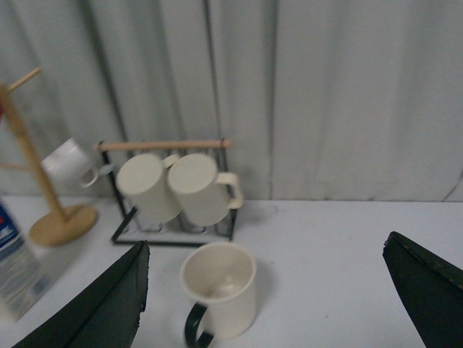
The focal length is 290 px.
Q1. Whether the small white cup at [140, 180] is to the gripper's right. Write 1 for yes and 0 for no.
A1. 0

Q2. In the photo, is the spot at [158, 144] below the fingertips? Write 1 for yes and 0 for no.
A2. 0

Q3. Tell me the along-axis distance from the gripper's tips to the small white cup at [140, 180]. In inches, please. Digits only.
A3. 11.4

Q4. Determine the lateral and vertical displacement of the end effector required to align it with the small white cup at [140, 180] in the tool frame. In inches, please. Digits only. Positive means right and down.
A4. -5.7, 5.8

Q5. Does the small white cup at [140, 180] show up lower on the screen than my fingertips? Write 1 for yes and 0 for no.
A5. 0

